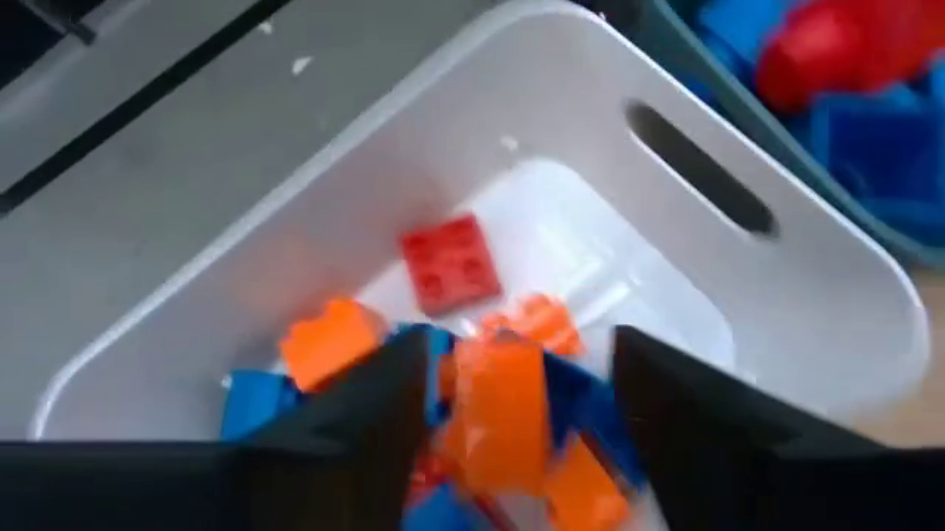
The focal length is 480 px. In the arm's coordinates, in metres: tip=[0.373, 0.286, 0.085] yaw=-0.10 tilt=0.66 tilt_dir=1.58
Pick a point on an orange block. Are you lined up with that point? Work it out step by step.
Orange block: at (502, 413)
Spot straight below the gripper: (521, 365)
Gap right in the image ≈ -0.006 m
Gap up in the image ≈ -0.013 m
Image right, in the arm's axes = (cos(yaw), sin(yaw)) = (cos(-0.10), sin(-0.10)) = (0.995, -0.100)
Image up, in the arm's axes = (-sin(yaw), cos(yaw)) = (0.100, 0.995)
Move = gap right × image right + gap up × image up = -0.006 × (0.995, -0.100) + (-0.013) × (0.100, 0.995) = (-0.007, -0.012) m
New position = tip + move = (0.373, 0.286) + (-0.007, -0.012) = (0.366, 0.274) m
Distance to move = √((-0.007)² + (-0.012)²) = 0.014 m
Lined up (within 0.02 m)? 0.014 < 0.02, so yes
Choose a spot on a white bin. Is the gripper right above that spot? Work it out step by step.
White bin: at (739, 301)
Spot straight below the gripper: (521, 365)
Gap right in the image ≈ 0.078 m
Gap up in the image ≈ 0.026 m
Image right, in the arm's axes = (cos(yaw), sin(yaw)) = (cos(-0.10), sin(-0.10)) = (0.995, -0.100)
Image up, in the arm's axes = (-sin(yaw), cos(yaw)) = (0.100, 0.995)
Move = gap right × image right + gap up × image up = 0.078 × (0.995, -0.100) + 0.026 × (0.100, 0.995) = (0.080, 0.018) m
New position = tip + move = (0.373, 0.286) + (0.080, 0.018) = (0.453, 0.304) m
Distance to move = √(0.080² + 0.018²) = 0.082 m
Lined up (within 0.02 m)? 0.082 ≥ 0.02, so no
